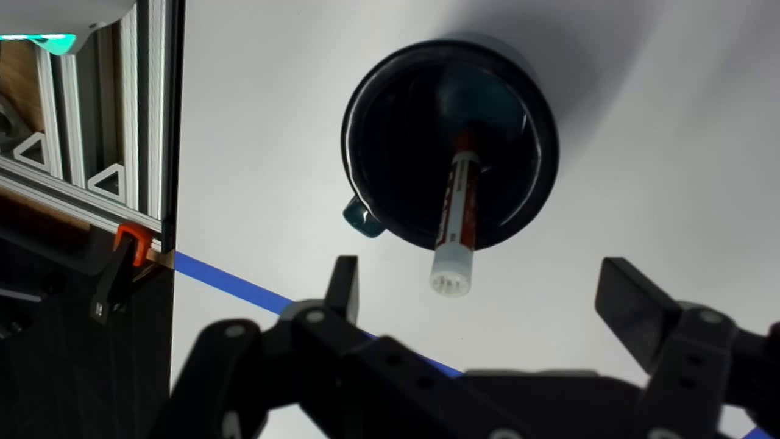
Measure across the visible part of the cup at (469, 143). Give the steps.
Real span ~ 10.0 cm
Opposite edges: (341, 143), (557, 143)
Span in the image = 557 - 341 = 216 px
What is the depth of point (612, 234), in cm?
30.1
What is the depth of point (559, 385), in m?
0.09
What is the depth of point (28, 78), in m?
0.37
